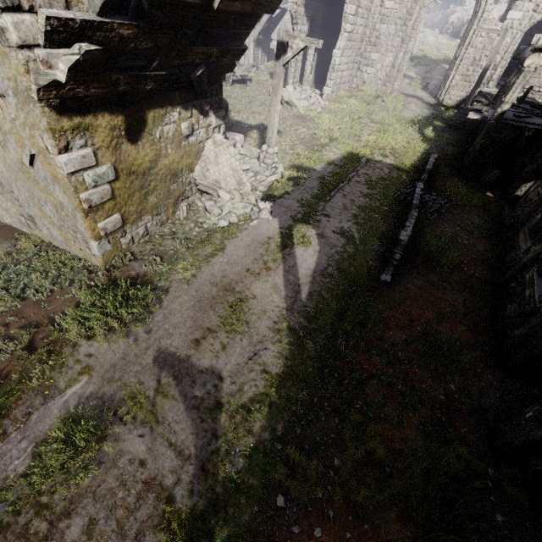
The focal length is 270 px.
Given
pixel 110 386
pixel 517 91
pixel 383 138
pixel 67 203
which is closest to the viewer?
pixel 110 386

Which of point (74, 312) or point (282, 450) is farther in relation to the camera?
point (74, 312)

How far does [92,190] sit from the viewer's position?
627 centimetres

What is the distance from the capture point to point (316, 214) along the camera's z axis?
9781 mm

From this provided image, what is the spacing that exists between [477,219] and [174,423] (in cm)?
1230

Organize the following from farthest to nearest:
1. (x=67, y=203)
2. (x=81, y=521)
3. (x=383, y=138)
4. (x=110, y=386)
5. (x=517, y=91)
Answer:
1. (x=383, y=138)
2. (x=517, y=91)
3. (x=67, y=203)
4. (x=110, y=386)
5. (x=81, y=521)

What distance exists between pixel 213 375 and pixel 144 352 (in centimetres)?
159

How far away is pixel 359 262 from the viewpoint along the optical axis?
27.3ft

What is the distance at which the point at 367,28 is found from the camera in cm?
2005

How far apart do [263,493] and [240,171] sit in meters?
9.44

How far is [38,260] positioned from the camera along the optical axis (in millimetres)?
7457

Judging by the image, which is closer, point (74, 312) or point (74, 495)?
point (74, 495)

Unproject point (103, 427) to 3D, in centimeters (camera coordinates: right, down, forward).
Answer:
(-294, 275, 476)

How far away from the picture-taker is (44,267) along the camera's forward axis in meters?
7.35

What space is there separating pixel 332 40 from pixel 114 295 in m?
25.5

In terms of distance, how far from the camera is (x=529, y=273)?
6902mm

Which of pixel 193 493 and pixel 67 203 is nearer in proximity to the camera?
pixel 193 493

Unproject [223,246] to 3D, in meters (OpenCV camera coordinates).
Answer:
(-1.42, -0.76, 8.21)

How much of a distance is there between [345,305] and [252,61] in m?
30.2

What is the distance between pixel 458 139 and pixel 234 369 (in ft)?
61.0

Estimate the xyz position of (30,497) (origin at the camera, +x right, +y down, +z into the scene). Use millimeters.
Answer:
(-3589, 3386, 4051)

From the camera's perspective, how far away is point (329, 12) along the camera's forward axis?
67.7 ft

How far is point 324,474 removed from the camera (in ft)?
15.3
